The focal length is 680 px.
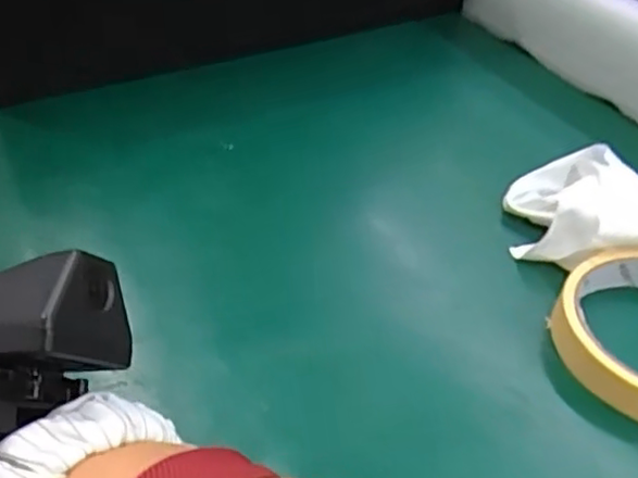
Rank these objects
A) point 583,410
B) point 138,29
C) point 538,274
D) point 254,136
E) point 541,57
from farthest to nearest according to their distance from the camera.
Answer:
point 138,29 > point 541,57 > point 254,136 > point 538,274 > point 583,410

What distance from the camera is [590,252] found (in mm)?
349

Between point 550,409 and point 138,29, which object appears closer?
point 550,409

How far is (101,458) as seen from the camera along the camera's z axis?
0.500 ft

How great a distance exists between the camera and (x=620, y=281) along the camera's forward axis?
35.8cm

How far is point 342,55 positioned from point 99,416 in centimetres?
41.0

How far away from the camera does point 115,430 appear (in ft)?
0.52

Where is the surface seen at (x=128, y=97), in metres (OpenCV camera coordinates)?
(-0.135, -0.100, 0.464)

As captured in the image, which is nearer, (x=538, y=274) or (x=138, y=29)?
(x=538, y=274)

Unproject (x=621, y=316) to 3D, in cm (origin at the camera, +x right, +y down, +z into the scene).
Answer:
(14.1, 3.8, 35.3)

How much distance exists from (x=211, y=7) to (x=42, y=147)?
22.8 cm

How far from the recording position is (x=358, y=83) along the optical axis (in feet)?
1.63

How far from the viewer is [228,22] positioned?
0.64 meters

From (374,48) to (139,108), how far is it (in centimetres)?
18.8

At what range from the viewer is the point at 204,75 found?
1.599 ft

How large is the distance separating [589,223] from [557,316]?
0.161ft

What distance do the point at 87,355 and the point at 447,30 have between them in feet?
1.54

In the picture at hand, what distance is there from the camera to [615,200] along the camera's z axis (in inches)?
14.27

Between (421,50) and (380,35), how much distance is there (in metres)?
0.04

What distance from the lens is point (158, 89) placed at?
476 mm

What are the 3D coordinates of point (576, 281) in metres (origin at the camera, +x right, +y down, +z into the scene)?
(0.117, 0.021, 0.341)

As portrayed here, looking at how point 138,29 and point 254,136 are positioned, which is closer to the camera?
point 254,136

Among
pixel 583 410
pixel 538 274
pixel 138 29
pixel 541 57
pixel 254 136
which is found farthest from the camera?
pixel 138 29
